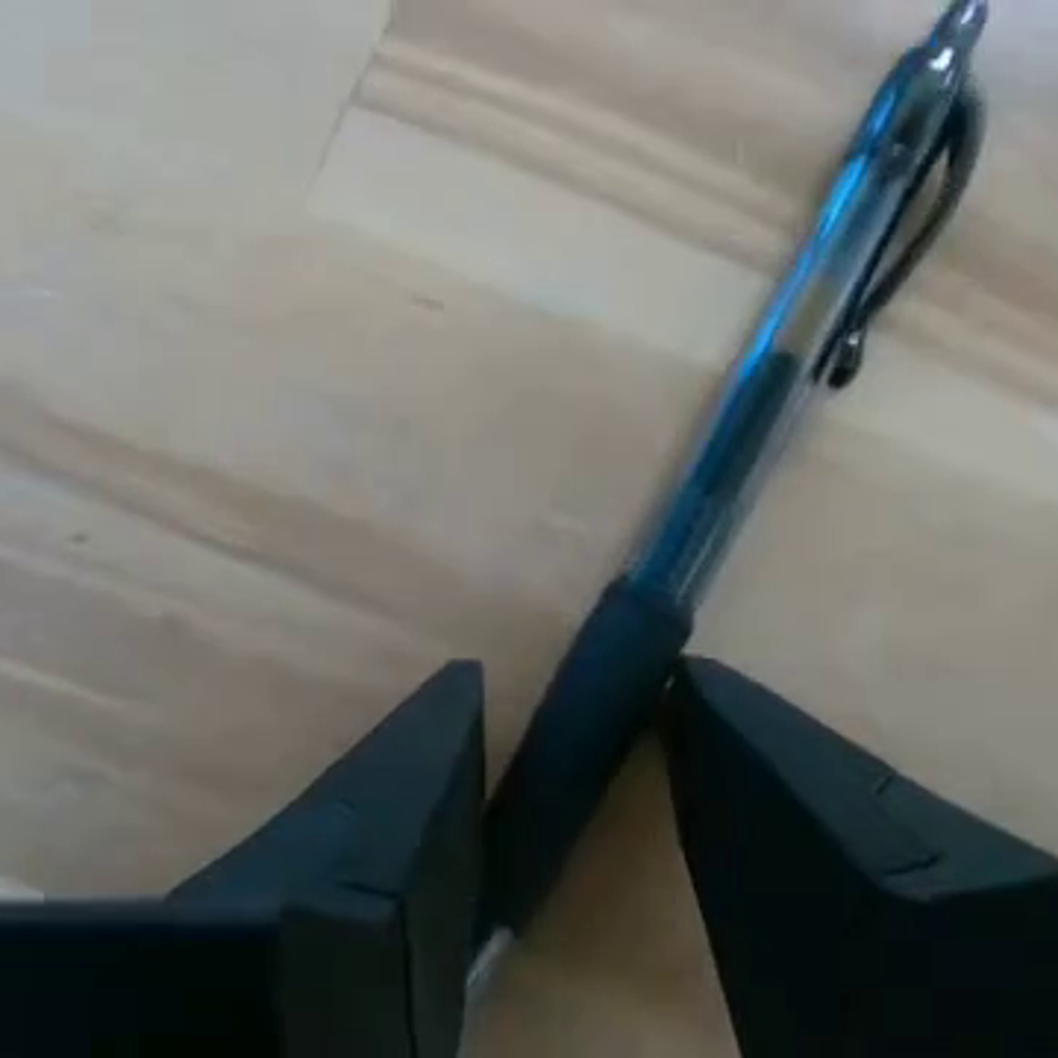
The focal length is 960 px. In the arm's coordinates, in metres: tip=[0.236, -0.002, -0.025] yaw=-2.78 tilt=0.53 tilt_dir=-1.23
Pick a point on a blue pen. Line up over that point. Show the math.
Blue pen: at (794, 371)
Where the gripper would land: (579, 694)
Gap right in the image ~ 0.023 m
Gap up in the image ~ 0.034 m
Image right, in the arm's axes = (cos(yaw), sin(yaw)) = (cos(-2.78), sin(-2.78)) = (-0.935, -0.354)
Image up, in the arm's axes = (-sin(yaw), cos(yaw)) = (0.354, -0.935)
Move = gap right * image right + gap up * image up = 0.023 * (-0.935, -0.354) + 0.034 * (0.354, -0.935) = (-0.009, -0.040) m
New position = tip + move = (0.236, -0.002) + (-0.009, -0.040) = (0.227, -0.042) m
Distance to move = sqrt((-0.009)**2 + (-0.040)**2) = 0.041 m
Already lined up (within 0.02 m)? 0.041 >= 0.02, so no
